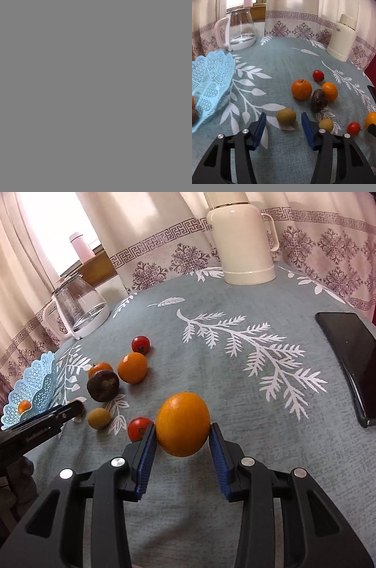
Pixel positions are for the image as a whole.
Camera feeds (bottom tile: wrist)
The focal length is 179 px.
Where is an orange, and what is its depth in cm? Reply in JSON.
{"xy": [182, 424], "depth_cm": 10.4}
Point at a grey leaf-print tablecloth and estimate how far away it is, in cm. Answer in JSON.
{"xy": [242, 394], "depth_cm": 15.5}
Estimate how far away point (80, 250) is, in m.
0.48
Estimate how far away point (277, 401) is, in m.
0.14
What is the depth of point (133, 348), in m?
0.26
